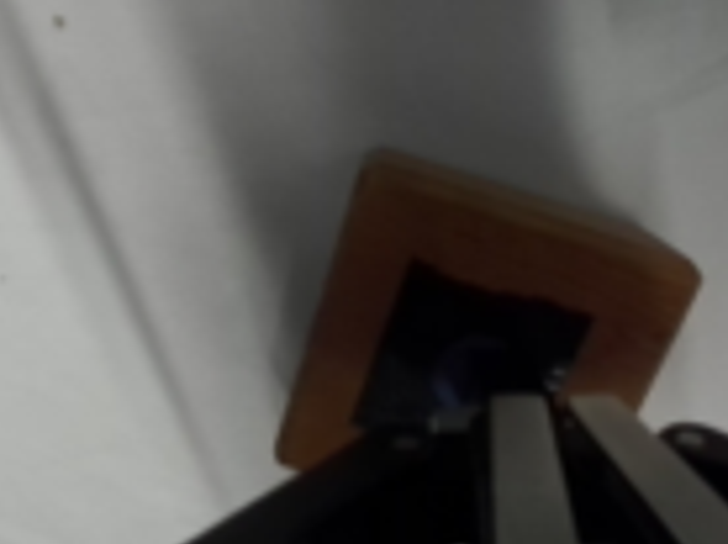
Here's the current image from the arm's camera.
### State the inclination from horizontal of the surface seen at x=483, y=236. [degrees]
2°

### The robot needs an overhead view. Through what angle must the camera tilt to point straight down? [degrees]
16°

